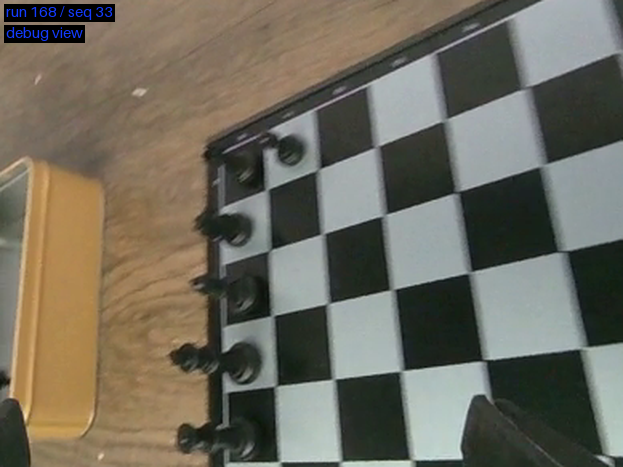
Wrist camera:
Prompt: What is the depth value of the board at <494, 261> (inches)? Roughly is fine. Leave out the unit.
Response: 9

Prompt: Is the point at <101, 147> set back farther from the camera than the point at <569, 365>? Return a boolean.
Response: True

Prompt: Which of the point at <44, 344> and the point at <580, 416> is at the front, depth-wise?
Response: point at <580, 416>

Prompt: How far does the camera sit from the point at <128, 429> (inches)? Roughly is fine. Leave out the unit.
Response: 14

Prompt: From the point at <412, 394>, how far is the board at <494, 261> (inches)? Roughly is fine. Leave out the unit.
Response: 2

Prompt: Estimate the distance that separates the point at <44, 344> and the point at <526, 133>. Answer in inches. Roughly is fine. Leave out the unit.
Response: 11

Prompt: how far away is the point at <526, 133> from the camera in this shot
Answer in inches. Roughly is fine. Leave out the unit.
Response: 9

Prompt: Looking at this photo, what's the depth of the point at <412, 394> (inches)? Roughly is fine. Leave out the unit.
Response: 9

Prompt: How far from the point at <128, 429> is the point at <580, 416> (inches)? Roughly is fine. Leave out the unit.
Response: 10

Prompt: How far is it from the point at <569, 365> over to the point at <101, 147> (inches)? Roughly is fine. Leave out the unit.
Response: 14

